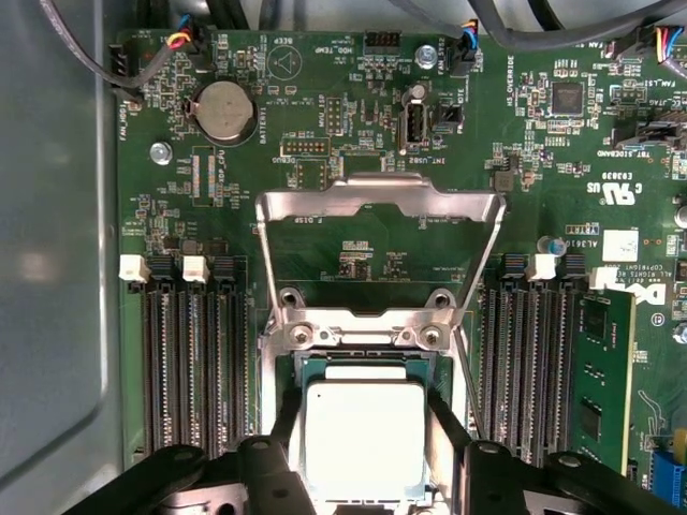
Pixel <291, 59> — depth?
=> ~15.3 cm.
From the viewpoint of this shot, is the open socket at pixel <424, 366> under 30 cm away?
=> Yes.
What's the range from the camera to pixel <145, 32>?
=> ~15.2 cm.
